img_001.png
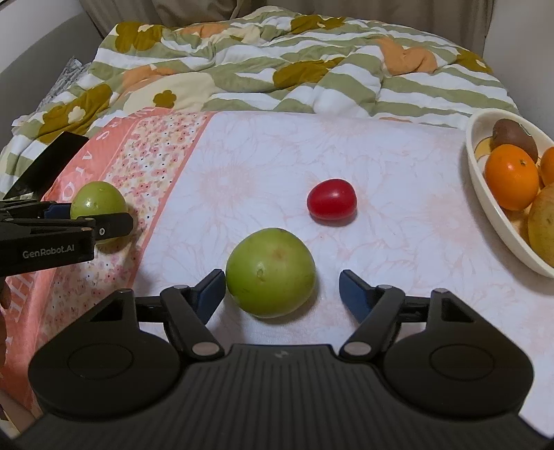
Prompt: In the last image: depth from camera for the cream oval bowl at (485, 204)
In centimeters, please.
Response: 15.4cm

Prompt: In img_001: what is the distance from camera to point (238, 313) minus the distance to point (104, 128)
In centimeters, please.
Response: -13.3cm

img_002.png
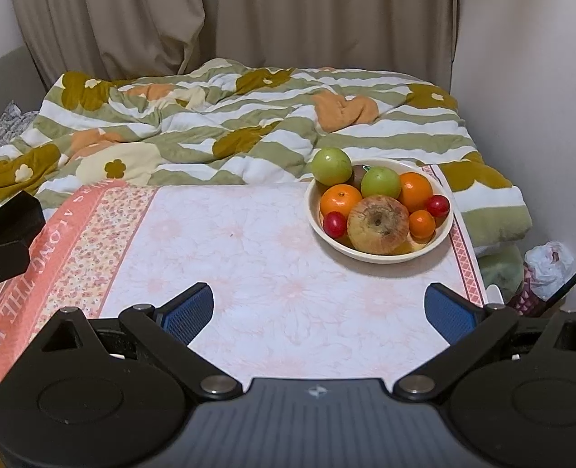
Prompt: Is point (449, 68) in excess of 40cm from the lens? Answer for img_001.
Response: yes

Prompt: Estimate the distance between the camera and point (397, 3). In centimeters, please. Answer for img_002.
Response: 118.6cm

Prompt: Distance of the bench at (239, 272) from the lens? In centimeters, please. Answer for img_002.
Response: 41.7cm

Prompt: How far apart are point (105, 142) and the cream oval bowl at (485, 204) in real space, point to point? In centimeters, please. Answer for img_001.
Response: 41.5cm

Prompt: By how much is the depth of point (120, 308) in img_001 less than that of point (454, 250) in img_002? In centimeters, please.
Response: 33.2cm

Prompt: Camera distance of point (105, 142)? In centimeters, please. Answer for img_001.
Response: 27.3cm

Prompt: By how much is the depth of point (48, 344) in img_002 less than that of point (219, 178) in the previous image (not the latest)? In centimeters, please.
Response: 15.2cm

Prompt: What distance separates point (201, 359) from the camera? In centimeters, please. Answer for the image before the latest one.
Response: 5.5cm

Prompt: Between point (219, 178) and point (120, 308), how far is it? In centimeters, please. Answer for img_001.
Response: 16.0cm

